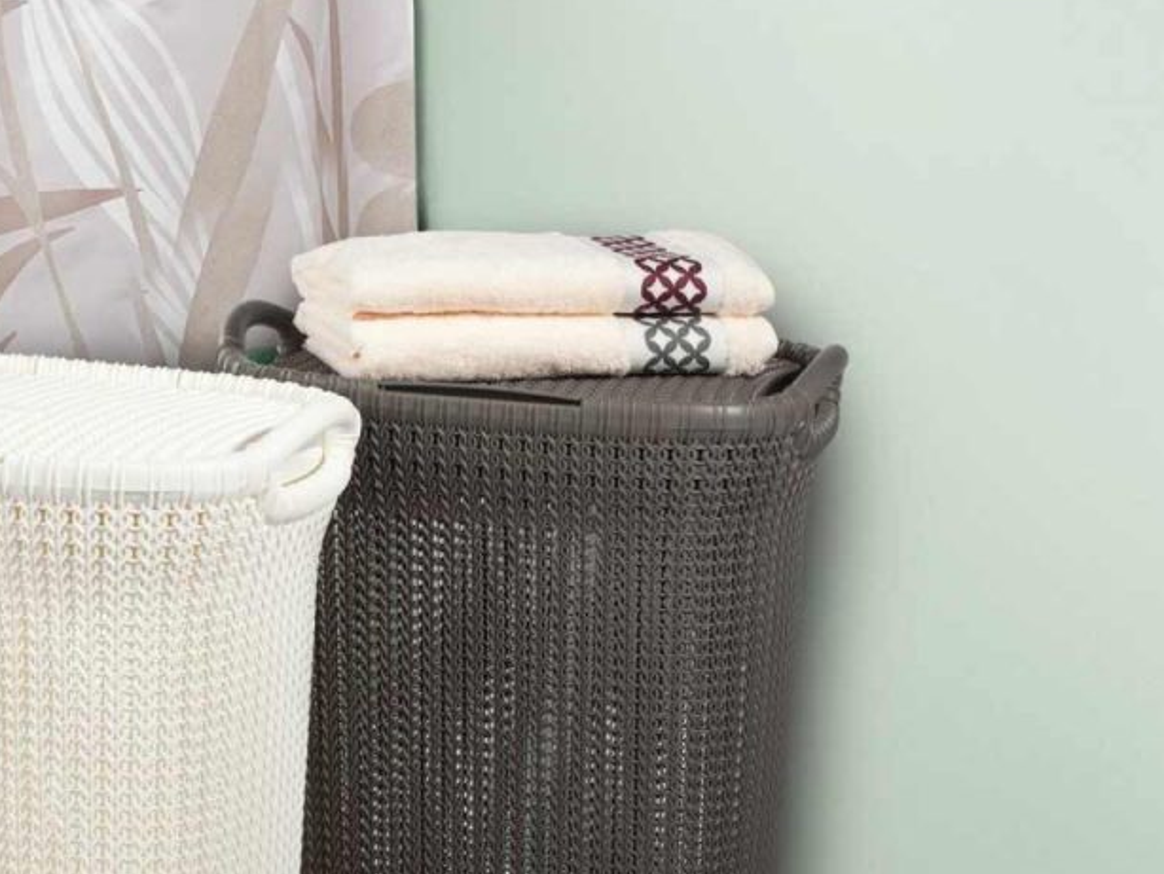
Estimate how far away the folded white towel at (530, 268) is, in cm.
128.5
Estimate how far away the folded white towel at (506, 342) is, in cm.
126.9
